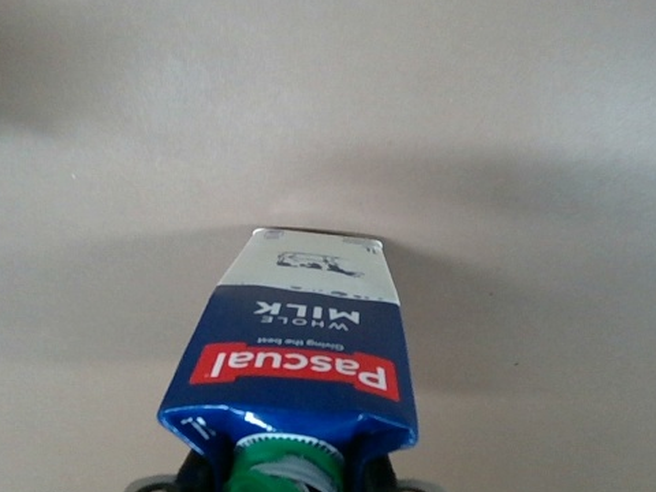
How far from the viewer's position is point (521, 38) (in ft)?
1.007

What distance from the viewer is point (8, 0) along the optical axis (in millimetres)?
308

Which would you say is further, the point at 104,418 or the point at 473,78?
the point at 104,418

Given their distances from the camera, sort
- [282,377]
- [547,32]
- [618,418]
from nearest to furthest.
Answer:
1. [282,377]
2. [547,32]
3. [618,418]

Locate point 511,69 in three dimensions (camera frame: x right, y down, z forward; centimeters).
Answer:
(10.6, -10.2, 31.0)

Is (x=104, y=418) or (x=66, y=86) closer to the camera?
(x=66, y=86)

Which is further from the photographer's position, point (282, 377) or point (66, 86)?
point (66, 86)

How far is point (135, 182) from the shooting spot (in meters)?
0.327

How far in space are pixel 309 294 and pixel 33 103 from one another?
228mm

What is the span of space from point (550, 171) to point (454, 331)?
11.5cm

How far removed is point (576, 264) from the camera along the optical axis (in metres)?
0.332

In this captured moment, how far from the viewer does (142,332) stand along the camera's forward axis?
0.347 m

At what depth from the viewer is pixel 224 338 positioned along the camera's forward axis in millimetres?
167

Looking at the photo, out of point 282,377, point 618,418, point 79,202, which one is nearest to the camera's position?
point 282,377

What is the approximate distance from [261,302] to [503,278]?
19.4cm

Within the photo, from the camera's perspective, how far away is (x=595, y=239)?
32.9cm

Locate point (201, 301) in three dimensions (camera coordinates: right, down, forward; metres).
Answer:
(-0.082, 0.036, 0.343)

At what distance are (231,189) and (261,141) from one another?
0.034m

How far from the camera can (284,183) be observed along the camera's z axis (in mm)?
326

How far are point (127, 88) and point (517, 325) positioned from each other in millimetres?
282

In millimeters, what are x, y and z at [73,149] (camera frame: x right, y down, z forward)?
(-156, -59, 324)

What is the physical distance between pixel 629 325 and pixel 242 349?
0.285 metres

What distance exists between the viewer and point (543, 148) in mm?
319
